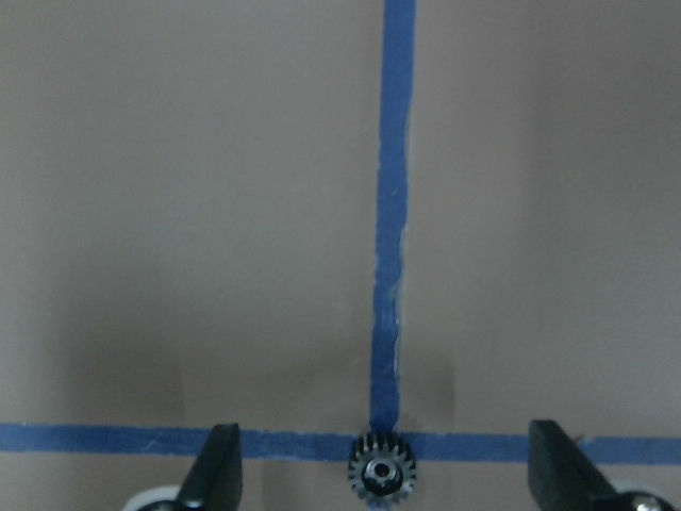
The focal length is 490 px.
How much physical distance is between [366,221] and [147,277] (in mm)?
74

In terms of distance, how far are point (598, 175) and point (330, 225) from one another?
0.289 ft

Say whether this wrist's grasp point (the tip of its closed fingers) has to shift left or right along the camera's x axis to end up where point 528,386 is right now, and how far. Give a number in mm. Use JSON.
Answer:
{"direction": "right", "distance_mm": 49}

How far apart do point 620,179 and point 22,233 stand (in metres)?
0.20

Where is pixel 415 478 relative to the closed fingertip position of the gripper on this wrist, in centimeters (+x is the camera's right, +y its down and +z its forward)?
(1.2, 1.6, 0.4)

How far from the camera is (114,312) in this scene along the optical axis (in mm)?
162

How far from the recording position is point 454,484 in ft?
0.55

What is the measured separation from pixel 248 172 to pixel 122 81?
4.9 cm

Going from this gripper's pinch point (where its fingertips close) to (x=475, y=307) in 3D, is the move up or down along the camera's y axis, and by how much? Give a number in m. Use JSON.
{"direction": "up", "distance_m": 0.041}

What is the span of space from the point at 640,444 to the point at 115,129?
20.2cm

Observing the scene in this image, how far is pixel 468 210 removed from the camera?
0.16m

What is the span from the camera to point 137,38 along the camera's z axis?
0.15 meters

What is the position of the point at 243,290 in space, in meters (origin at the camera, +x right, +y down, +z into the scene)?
(-0.033, 0.011, 0.162)

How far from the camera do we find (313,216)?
16.0 centimetres

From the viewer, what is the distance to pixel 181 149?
0.518 ft

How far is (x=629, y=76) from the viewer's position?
0.16 m

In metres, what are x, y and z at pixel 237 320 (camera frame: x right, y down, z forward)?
(-0.035, 0.021, 0.163)

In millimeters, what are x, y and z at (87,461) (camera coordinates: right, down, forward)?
(-86, 69, 167)

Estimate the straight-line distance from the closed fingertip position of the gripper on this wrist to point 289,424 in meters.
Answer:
0.03

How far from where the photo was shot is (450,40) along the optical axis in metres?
0.15

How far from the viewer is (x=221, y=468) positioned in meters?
0.12

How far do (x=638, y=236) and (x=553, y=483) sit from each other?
0.08m
